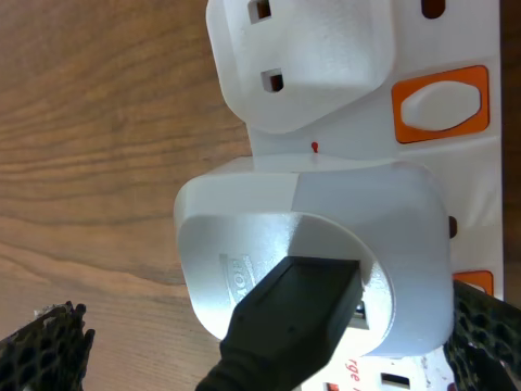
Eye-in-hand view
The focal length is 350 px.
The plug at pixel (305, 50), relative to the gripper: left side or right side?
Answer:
right
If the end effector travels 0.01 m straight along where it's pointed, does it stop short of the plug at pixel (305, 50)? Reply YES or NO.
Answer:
YES
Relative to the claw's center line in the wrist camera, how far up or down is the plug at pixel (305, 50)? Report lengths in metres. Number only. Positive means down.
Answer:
-0.067
